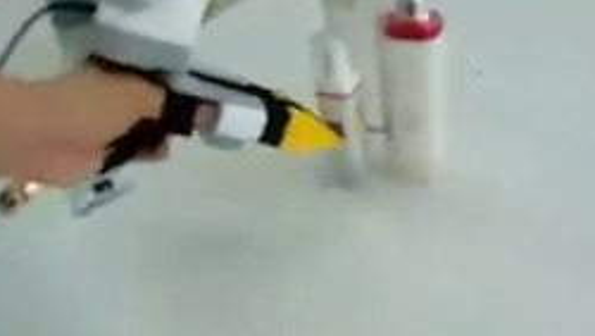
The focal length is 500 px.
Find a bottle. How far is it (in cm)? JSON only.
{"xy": [412, 46], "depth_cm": 31.8}
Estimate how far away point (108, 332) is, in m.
0.314
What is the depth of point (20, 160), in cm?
24.9
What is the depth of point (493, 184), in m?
0.373
